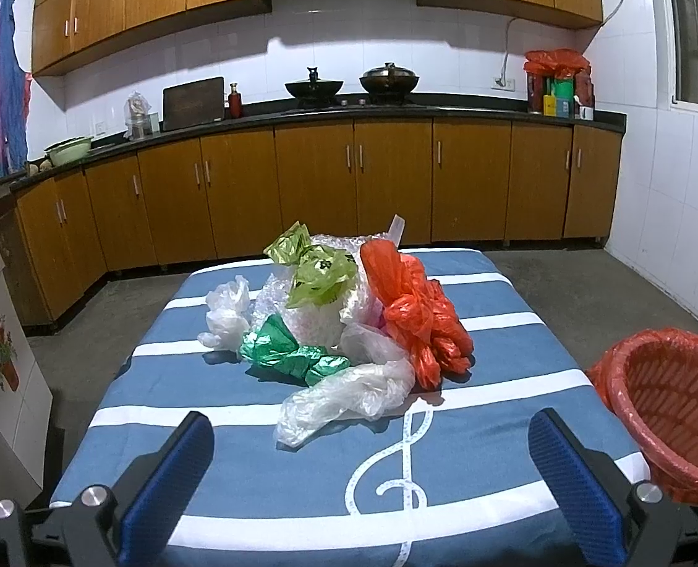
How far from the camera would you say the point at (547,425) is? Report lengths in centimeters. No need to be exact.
roughly 9 centimeters
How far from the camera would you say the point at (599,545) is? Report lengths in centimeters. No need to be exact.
roughly 6 centimeters
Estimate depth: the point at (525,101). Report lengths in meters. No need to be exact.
roughly 2.10 meters
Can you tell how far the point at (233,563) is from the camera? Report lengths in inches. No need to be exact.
roughly 8 inches
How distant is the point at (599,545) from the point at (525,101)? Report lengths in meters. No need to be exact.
roughly 2.64 meters
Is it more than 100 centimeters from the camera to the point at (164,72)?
yes
